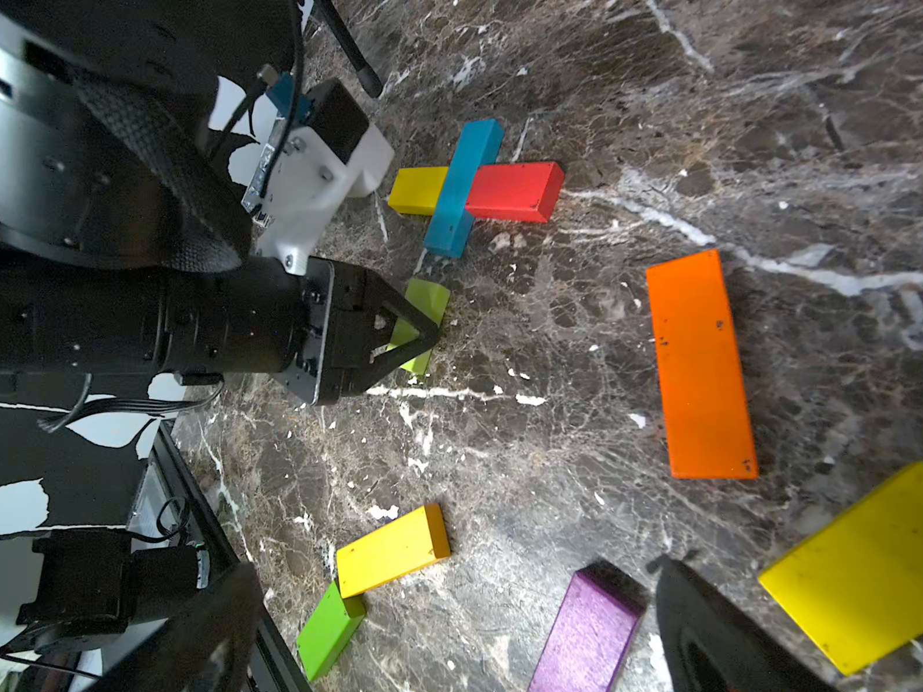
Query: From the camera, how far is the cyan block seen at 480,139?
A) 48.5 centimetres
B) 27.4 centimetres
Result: B)
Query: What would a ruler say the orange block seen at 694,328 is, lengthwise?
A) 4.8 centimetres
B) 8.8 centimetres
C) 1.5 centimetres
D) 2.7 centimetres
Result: B)
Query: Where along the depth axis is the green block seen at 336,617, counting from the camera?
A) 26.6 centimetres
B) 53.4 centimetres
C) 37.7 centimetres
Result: A)
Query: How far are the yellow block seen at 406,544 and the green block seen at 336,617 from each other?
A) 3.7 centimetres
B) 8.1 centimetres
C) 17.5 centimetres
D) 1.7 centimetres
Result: B)
